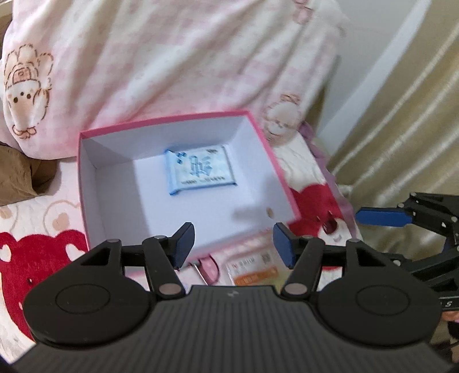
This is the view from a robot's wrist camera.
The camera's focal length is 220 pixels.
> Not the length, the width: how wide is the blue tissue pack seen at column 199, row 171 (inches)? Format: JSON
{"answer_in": 2.9}
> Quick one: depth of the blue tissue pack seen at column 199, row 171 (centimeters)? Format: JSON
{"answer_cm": 37.5}
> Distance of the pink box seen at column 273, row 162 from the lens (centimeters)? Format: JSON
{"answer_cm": 33.3}
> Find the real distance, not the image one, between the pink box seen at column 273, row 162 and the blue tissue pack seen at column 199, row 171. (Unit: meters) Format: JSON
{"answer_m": 0.129}
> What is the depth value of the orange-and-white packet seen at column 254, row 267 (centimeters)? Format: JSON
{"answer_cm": 33.4}
